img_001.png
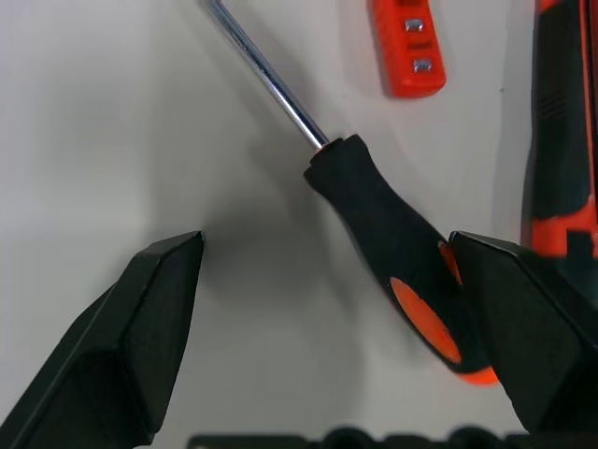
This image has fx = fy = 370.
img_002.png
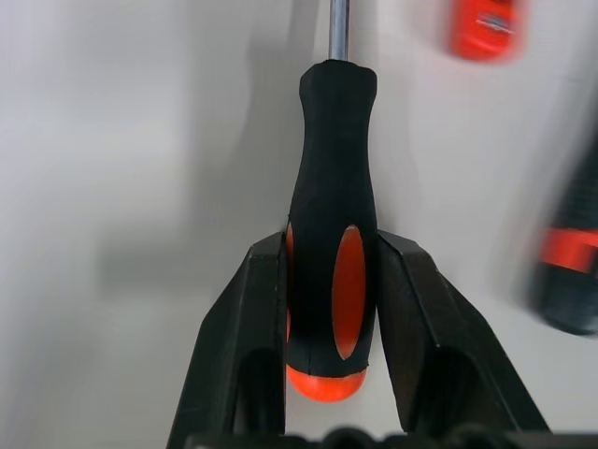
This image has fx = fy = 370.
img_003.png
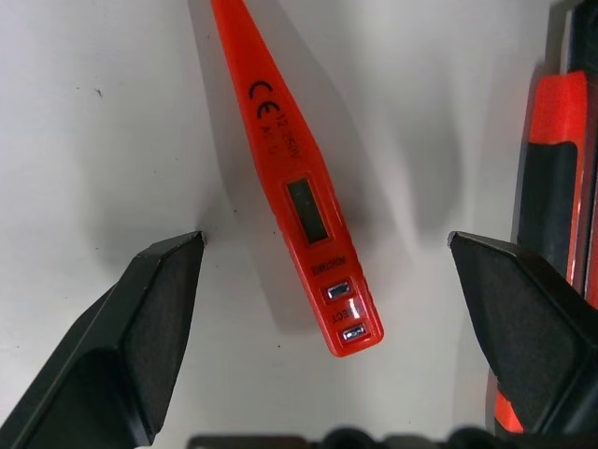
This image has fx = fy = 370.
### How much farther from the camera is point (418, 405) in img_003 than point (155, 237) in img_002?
2.7 cm

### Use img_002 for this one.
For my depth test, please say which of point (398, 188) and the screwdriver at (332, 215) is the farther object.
point (398, 188)

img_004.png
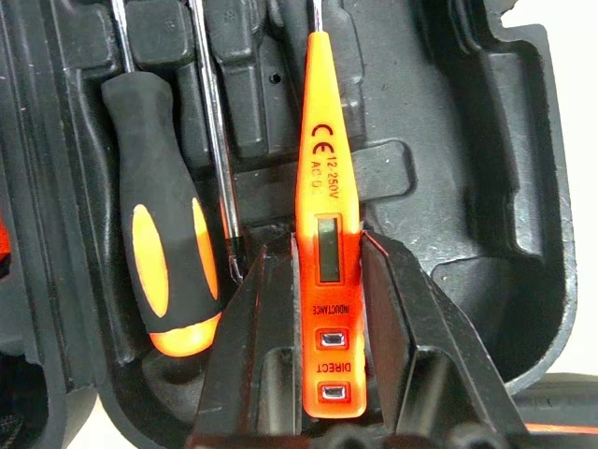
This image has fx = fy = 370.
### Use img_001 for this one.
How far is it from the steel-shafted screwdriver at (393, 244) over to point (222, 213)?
4.8 cm

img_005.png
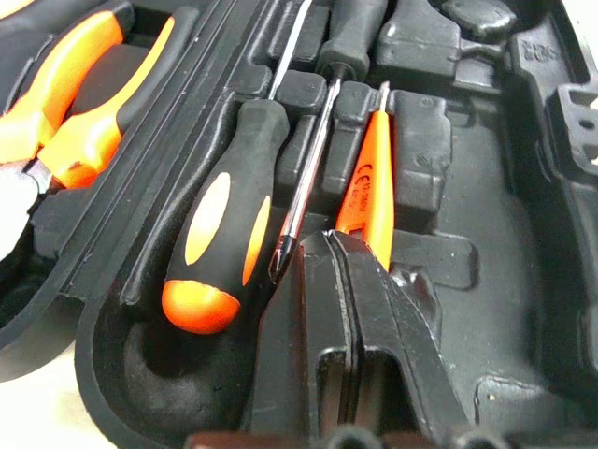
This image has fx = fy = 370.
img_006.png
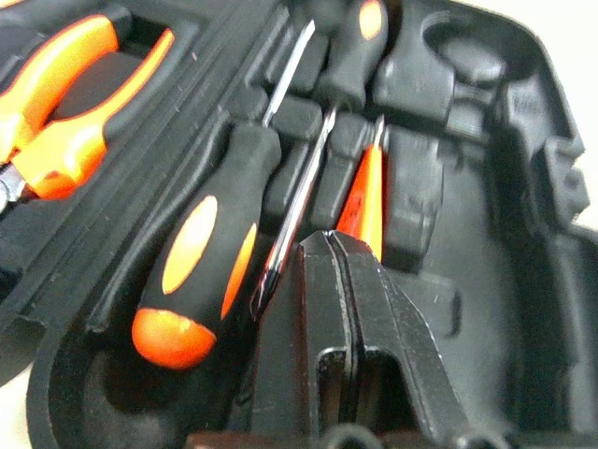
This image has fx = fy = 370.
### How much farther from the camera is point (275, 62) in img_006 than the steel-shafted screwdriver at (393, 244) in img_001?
6.2 cm

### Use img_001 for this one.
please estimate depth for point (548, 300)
6.4 cm

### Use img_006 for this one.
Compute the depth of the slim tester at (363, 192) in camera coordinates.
11.9 cm

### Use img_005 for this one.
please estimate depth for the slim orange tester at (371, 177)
11.5 cm

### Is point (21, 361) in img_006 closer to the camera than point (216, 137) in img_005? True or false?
true

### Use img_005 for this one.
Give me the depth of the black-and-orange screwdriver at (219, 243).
10.0 cm

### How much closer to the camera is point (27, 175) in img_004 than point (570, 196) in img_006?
3.0 cm

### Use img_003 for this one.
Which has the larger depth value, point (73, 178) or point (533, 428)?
point (73, 178)

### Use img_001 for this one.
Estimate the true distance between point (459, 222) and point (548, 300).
5.6 cm

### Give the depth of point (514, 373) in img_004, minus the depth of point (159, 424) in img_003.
3.1 cm

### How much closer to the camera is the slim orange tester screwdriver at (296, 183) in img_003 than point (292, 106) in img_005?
4.5 cm

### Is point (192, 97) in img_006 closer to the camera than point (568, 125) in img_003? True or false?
false

